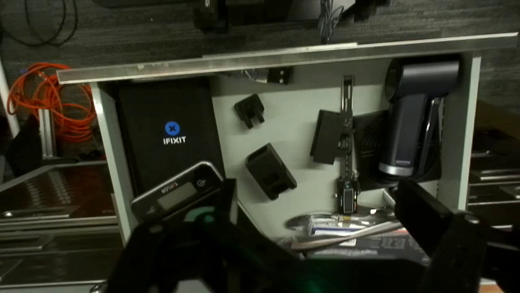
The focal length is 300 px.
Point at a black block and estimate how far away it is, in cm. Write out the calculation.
Location: (269, 172)
Opposite edges: (255, 151), (282, 191)
Size in pixels = sqrt((282 - 255)^2 + (191 - 151)^2) = 48 px
Real size: about 7.5 cm
Depth = focal length * real size / size in pixels = 300 * 7.5 / 48 = 46.9 cm
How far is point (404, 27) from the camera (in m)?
1.192
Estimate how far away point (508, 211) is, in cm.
59.1
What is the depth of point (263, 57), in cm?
37.5
